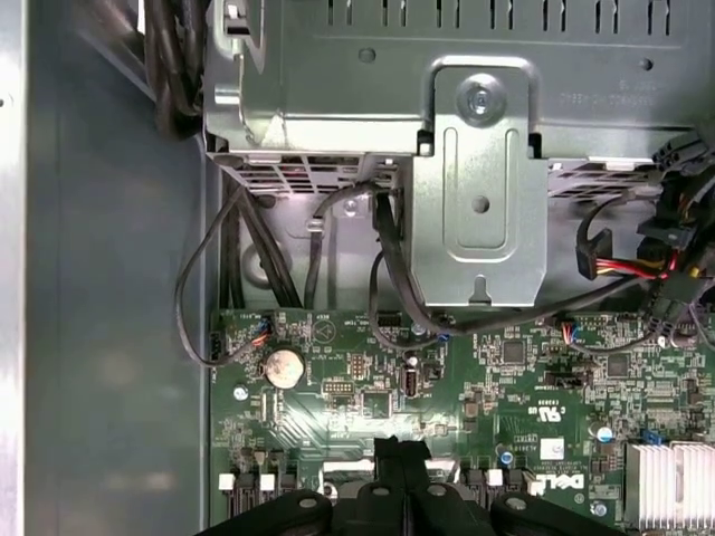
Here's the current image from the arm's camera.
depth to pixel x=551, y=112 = 156 millimeters
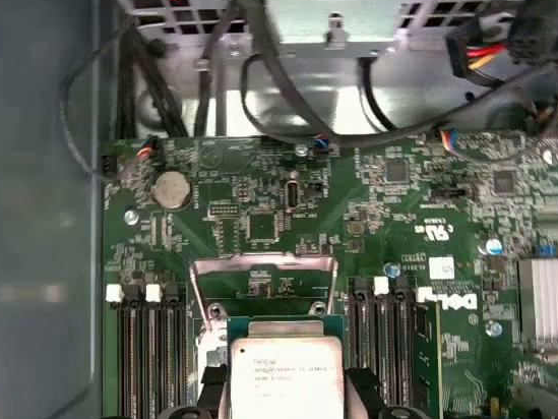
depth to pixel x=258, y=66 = 244 millimeters
